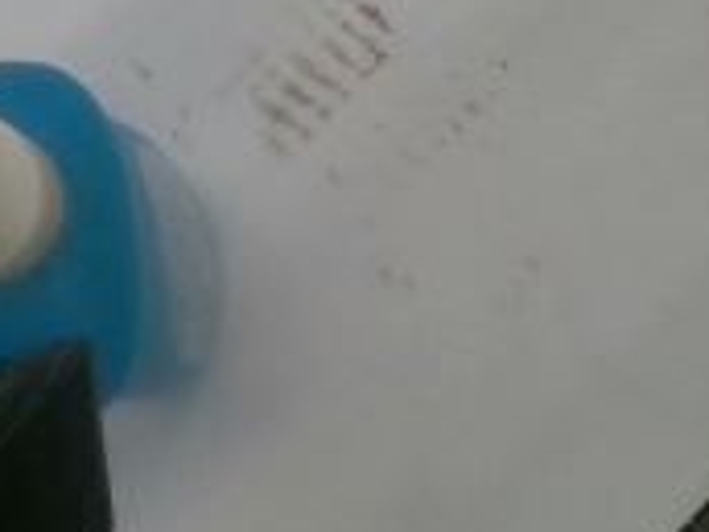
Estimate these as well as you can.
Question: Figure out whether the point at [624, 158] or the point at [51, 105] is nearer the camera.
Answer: The point at [51, 105].

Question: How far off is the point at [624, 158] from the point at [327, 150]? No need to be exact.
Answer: Approximately 12 centimetres.

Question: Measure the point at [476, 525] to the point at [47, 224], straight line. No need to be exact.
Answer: Approximately 24 centimetres.

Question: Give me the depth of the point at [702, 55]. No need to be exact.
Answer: Approximately 37 centimetres.

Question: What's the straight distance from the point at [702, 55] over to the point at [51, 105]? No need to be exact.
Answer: Approximately 28 centimetres.

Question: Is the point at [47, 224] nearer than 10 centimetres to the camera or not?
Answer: No.

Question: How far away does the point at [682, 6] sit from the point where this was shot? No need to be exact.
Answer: Approximately 37 centimetres.

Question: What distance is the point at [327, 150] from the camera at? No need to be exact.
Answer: Approximately 37 centimetres.

